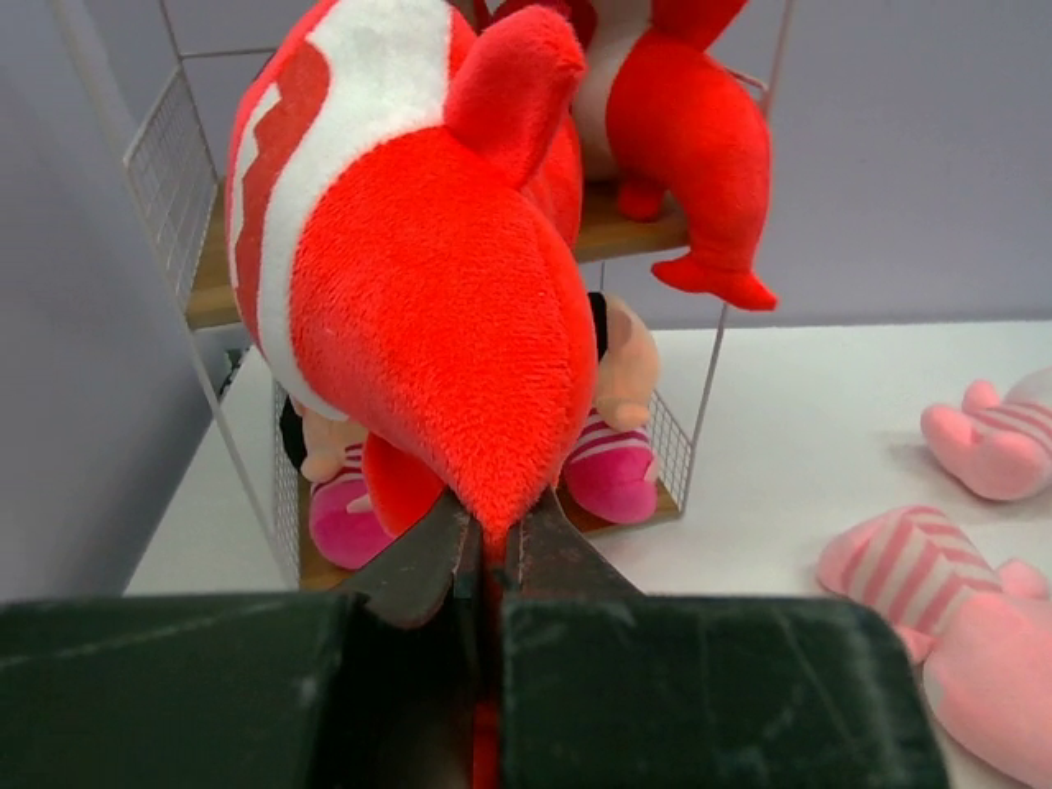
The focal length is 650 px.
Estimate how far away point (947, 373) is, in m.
0.654
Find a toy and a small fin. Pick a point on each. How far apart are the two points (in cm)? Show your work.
Toy: pixel (992, 442), depth ≈ 48.8 cm
Small fin: pixel (516, 81), depth ≈ 12.0 cm
Difference across the image ≈ 36.7 cm
Depth difference = 48.8 - 12.0 = 36.8 cm
Total distance = √(difference across the image² + depth difference²) = √(36.7² + 36.8²) = 52.0 cm
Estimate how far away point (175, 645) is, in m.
0.032
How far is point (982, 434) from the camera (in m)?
0.505
